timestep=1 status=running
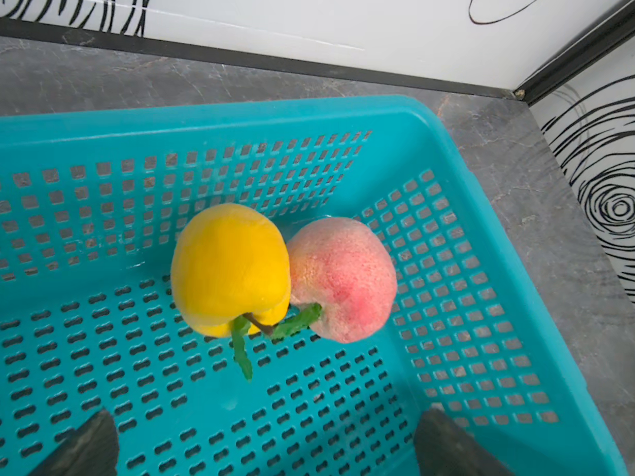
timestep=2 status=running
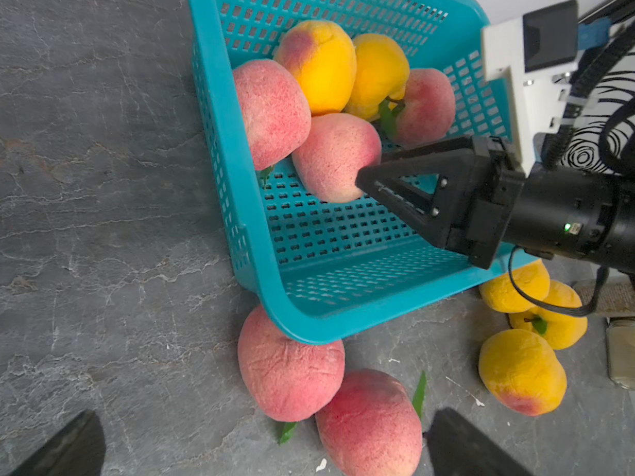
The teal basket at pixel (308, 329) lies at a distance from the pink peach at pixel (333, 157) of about 5.8 in.
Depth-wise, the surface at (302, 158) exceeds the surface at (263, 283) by 4.8 in.
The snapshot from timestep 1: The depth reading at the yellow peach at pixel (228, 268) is 7.0 in.
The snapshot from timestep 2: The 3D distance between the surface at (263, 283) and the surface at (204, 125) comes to 6.6 in.
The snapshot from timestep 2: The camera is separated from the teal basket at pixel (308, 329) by 7.0 in.
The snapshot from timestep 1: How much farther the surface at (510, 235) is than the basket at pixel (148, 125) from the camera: 12.1 in.
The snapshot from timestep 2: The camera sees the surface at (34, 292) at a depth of 7.3 in.
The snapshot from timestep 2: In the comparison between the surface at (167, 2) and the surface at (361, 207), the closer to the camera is the surface at (167, 2).
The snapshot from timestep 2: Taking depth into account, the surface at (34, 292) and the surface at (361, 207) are 11.4 in apart.
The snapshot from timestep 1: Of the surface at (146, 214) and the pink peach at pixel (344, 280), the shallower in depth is the surface at (146, 214).
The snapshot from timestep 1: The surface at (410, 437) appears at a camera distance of 11.2 in.
